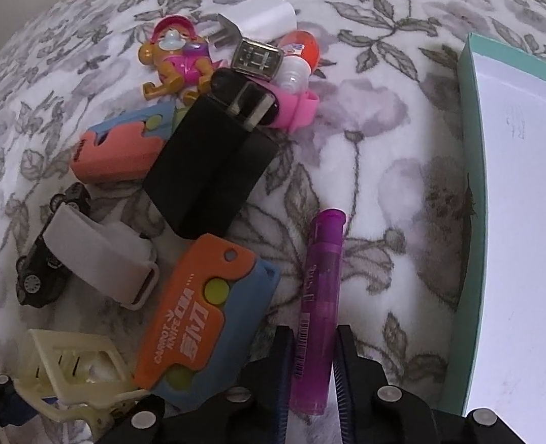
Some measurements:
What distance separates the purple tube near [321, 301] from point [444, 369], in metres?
Just about 0.062 m.

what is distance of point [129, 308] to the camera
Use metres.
It's about 0.129 m away.

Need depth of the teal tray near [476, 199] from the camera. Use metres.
Close to 0.108 m.

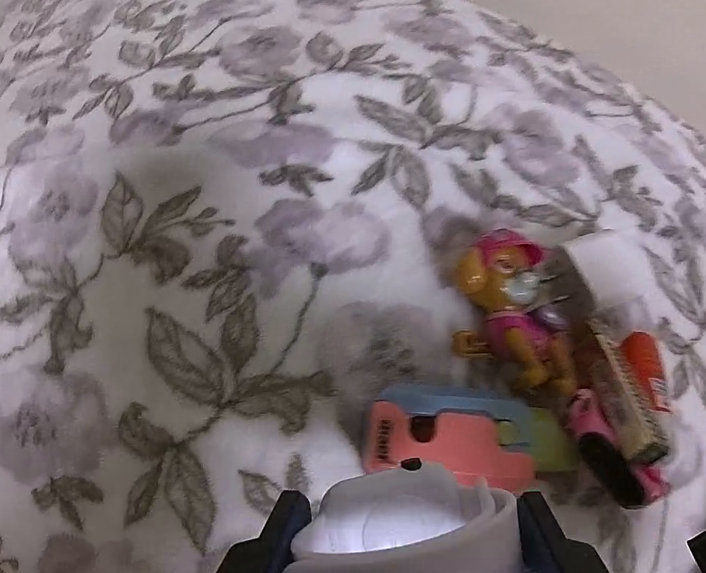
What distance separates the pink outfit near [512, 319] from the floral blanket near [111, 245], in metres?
Just about 0.200 m.

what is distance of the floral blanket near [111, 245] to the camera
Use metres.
It's about 0.215 m away.

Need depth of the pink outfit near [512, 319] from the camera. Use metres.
Close to 0.193 m.

